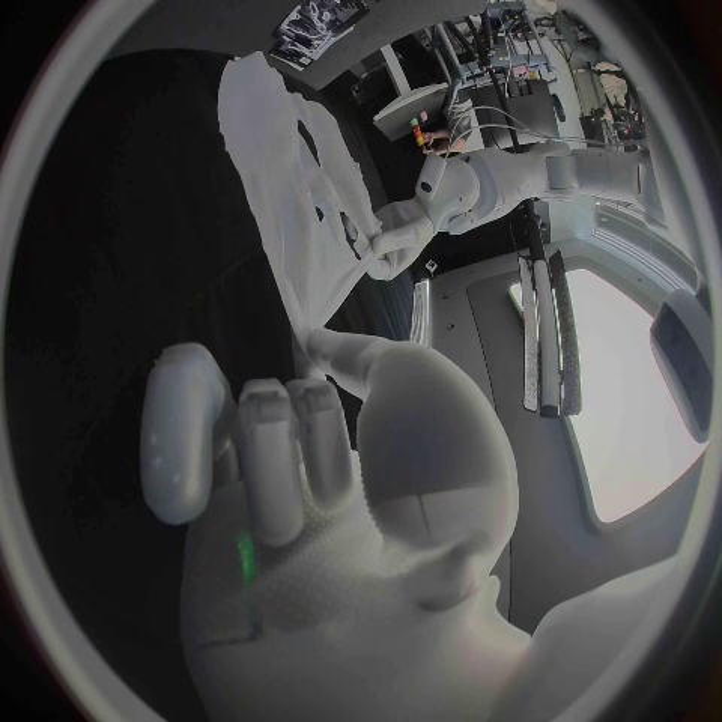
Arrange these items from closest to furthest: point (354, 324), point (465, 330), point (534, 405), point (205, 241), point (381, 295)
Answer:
point (534, 405) < point (205, 241) < point (354, 324) < point (381, 295) < point (465, 330)

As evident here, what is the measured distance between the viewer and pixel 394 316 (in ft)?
5.647

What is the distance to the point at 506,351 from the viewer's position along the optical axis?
1486mm

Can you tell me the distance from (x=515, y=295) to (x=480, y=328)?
1.796 ft

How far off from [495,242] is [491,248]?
9.9cm

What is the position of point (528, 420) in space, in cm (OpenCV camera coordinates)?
(119.6, 33.2, 106.5)

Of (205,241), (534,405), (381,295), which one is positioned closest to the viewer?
(534,405)

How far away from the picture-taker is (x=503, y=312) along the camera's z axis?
175.1 centimetres

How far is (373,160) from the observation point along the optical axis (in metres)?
2.109

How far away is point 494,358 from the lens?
1.512m

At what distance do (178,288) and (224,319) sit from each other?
5.67 inches

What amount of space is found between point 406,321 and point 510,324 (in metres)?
1.076

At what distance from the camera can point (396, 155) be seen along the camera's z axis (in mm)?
2067

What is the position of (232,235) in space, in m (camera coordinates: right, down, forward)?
(-0.371, -0.303, 0.498)

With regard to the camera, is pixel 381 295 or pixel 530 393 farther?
pixel 381 295

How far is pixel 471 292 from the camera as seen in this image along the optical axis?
217.9 centimetres

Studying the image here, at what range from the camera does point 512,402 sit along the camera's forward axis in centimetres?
121.2

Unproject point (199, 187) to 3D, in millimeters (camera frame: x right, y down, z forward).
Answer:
(-445, -395, 389)

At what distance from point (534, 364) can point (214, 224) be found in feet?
2.874

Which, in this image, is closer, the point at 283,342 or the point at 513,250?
the point at 283,342

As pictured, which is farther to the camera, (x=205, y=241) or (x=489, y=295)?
(x=489, y=295)

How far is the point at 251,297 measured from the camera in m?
0.558

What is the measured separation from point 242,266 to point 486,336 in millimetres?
1978
